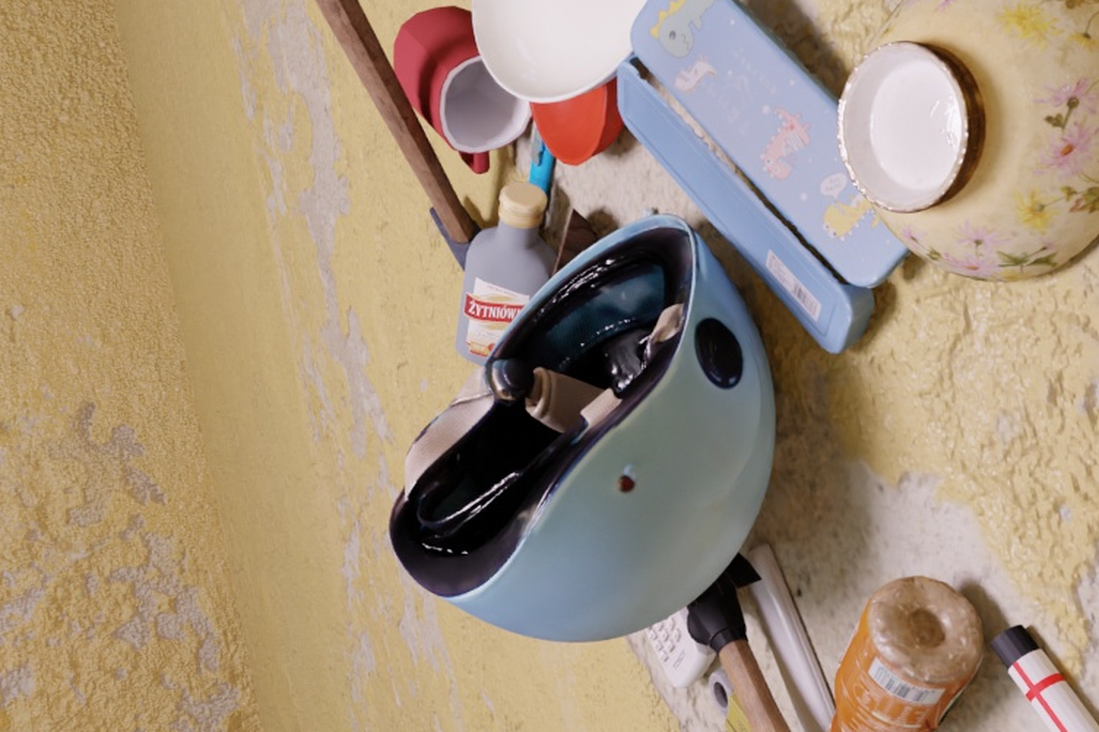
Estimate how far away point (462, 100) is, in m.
1.013
